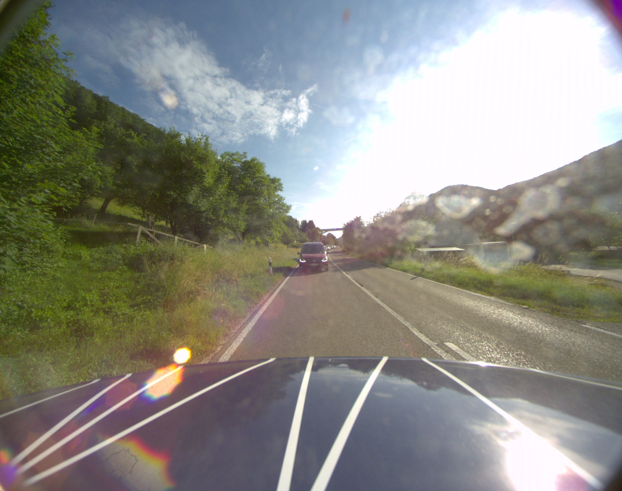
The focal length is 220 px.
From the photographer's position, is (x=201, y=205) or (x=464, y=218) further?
(x=464, y=218)

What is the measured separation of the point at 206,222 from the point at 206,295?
9408 mm

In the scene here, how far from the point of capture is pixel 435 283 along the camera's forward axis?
8464 mm

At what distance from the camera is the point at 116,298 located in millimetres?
5618

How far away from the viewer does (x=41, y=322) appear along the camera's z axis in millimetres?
4040

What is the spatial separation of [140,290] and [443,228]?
40897 mm

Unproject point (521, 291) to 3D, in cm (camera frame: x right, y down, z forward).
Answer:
(598, 125, 624)

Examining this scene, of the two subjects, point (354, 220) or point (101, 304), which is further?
point (354, 220)

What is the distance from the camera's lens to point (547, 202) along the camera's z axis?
32.1 meters

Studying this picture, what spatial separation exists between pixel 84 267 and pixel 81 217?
47.8 ft

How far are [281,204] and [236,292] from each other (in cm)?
2167

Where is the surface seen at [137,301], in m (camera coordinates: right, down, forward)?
(-4.79, 1.46, 5.97)

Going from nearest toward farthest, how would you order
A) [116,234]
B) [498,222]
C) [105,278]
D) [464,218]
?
[105,278] → [116,234] → [464,218] → [498,222]

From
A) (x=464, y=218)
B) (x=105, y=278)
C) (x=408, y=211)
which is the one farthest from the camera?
(x=464, y=218)

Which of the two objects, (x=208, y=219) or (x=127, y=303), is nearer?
(x=127, y=303)

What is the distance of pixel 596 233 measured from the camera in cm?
3036

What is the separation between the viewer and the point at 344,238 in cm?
5473

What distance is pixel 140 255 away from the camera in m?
8.68

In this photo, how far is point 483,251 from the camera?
26.7m

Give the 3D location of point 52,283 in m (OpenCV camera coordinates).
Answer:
(-6.61, 0.92, 5.56)

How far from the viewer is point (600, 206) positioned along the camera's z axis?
52737 millimetres

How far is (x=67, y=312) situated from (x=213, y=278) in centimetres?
361

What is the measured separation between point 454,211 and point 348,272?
3214 cm
